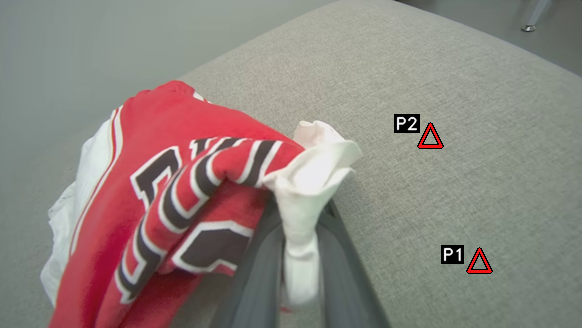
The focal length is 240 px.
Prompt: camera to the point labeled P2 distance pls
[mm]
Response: 168 mm

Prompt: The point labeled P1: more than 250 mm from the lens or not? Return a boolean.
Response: false

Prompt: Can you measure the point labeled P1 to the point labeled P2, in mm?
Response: 85 mm

